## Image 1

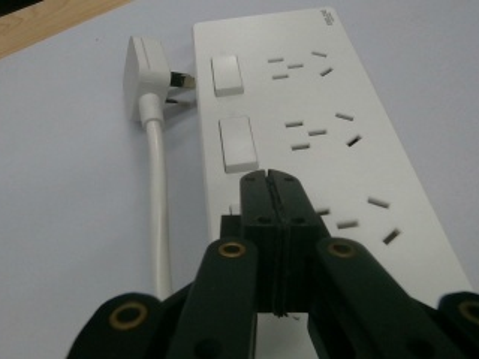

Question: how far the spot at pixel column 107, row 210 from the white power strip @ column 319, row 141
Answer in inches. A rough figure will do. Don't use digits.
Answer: four inches

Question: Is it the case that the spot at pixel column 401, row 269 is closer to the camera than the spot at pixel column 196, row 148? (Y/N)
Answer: Y

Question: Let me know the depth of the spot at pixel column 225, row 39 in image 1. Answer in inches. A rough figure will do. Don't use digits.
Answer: seven inches

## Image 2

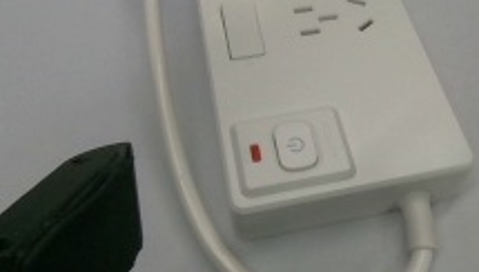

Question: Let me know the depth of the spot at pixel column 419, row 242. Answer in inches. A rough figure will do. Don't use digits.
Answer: six inches

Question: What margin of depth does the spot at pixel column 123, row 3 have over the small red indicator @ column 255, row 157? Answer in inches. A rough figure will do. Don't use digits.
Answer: three inches

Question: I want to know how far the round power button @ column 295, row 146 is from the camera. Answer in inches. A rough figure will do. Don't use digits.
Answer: six inches

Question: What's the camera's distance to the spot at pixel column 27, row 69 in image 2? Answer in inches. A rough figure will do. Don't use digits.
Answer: nine inches

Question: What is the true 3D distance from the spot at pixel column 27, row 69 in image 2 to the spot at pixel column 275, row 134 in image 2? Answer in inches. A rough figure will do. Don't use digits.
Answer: five inches

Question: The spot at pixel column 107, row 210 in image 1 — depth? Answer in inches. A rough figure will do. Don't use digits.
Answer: six inches

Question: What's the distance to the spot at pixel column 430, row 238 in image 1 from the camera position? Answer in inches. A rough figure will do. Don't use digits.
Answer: five inches

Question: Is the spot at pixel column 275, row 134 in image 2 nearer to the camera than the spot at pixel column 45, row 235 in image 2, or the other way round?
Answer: the spot at pixel column 45, row 235 in image 2

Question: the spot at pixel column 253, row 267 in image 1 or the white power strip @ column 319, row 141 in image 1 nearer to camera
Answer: the spot at pixel column 253, row 267 in image 1

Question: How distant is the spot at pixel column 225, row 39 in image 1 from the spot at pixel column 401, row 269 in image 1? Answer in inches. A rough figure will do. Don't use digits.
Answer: six inches

